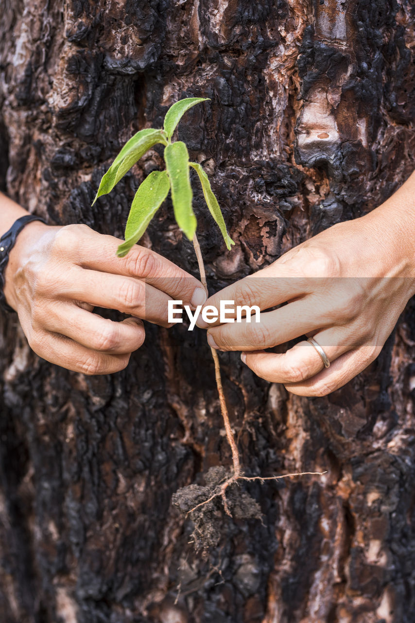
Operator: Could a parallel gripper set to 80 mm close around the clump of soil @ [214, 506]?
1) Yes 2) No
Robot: 1
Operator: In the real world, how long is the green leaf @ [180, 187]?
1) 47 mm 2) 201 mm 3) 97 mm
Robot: 1
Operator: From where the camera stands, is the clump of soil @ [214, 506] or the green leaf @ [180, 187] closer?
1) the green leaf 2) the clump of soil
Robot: 1
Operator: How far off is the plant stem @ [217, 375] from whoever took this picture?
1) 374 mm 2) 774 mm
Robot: 1
